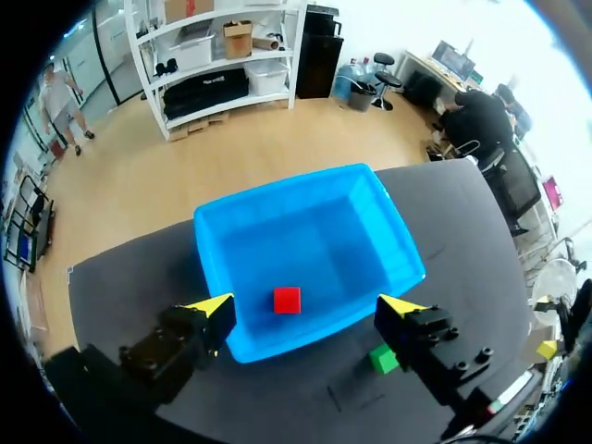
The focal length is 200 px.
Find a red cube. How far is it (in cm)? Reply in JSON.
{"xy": [286, 300], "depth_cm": 20.0}
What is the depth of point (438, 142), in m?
1.583
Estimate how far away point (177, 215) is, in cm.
97.0
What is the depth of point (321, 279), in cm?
24.6
